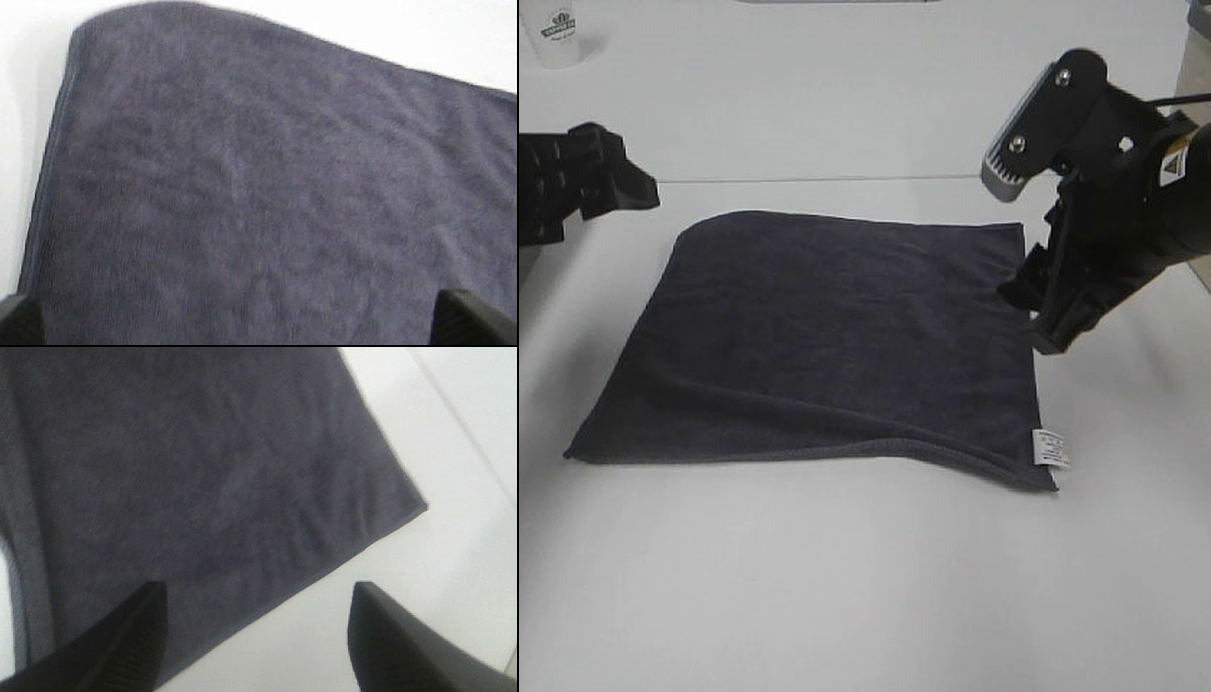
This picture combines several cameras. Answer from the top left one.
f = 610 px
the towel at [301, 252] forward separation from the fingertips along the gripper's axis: 18.8 cm
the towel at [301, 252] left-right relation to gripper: right
